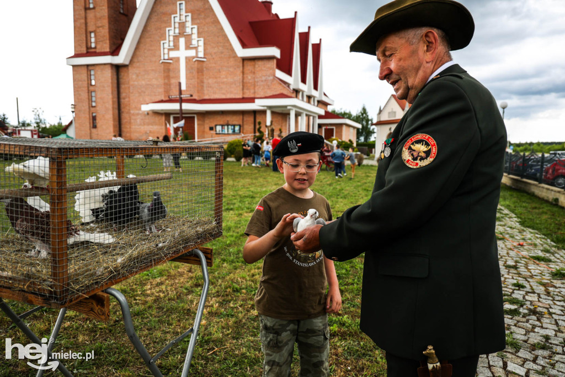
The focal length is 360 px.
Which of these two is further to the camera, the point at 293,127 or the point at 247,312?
the point at 293,127

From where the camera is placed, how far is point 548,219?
9297 mm

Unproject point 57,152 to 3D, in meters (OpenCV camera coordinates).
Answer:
(-0.94, -0.15, 1.50)

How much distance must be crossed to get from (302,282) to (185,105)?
31302 millimetres

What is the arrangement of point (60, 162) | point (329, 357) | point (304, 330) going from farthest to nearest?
point (329, 357) > point (304, 330) > point (60, 162)

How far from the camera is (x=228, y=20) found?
3116cm

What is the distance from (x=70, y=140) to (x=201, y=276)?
3.08 metres

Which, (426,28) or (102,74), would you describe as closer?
(426,28)

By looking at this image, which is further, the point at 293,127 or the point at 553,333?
the point at 293,127

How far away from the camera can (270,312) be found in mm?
2215

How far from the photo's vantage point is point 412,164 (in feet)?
4.45

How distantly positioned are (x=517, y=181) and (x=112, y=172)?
59.9ft

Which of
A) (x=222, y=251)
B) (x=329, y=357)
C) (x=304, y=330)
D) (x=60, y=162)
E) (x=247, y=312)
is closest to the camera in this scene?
(x=60, y=162)

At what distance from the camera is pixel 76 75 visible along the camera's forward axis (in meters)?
35.5

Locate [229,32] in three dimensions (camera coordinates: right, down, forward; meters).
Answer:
(-4.61, -13.64, 31.31)

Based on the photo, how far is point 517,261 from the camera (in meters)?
5.97

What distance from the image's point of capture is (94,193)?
2.19 metres

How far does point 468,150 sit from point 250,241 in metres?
1.29

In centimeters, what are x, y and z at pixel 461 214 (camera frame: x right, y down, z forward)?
(70, 10, 140)

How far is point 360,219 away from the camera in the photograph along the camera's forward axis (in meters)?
1.42

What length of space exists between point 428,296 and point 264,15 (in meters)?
45.6

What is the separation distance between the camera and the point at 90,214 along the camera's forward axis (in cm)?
215

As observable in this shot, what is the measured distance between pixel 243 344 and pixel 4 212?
2.28 m
